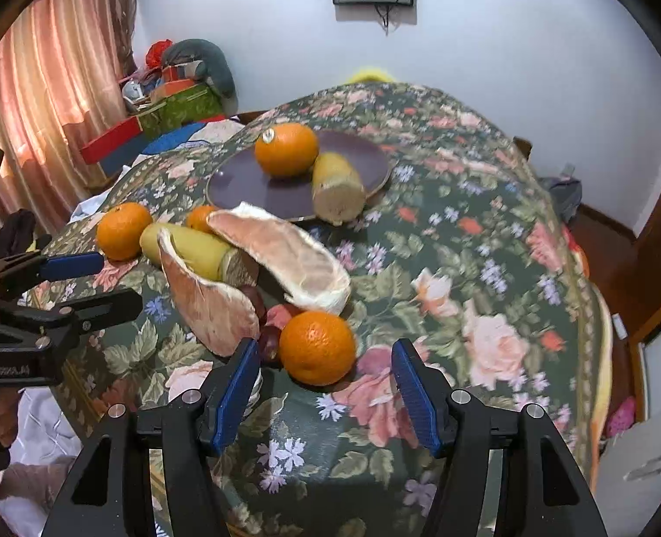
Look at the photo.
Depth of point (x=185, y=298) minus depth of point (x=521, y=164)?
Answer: -25.3 centimetres
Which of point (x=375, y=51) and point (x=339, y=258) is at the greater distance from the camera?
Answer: point (x=375, y=51)
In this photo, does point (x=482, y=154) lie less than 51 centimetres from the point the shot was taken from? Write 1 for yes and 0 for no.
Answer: 1
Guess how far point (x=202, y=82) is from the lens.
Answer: 125.2 centimetres
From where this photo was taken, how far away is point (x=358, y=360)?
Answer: 13.5 centimetres
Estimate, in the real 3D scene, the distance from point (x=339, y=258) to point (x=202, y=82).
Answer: 177.8 centimetres
